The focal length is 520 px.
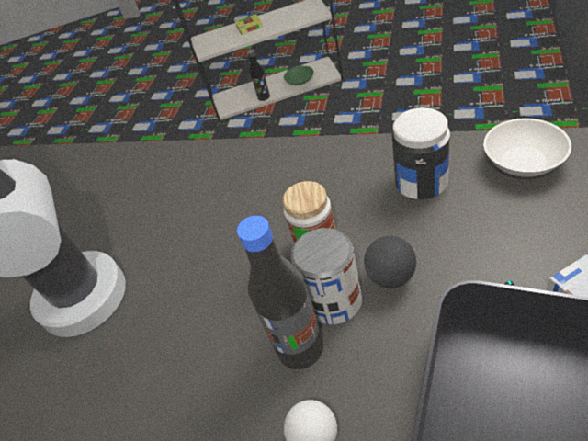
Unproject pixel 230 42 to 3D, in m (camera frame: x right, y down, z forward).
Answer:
(-0.263, -0.731, 2.122)

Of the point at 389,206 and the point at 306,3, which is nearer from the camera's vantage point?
the point at 389,206

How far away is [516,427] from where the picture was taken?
0.53m

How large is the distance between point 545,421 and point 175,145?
0.75m

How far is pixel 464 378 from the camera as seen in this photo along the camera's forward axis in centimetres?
57.6

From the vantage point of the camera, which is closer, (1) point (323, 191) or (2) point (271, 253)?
(2) point (271, 253)

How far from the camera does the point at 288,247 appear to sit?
2.485 feet

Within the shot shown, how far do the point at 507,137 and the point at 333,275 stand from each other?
0.40 meters

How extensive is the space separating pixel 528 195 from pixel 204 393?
518 mm

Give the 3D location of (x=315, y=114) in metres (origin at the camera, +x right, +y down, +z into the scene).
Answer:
(0.092, -0.452, 2.198)

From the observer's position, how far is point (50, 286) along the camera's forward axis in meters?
0.68

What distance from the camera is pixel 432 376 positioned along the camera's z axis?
1.896 feet

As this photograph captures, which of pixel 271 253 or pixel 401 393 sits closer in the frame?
pixel 271 253

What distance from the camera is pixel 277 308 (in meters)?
0.53

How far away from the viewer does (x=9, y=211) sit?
22.54 inches

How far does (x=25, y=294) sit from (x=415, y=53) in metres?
2.03

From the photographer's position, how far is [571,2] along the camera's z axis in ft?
6.67
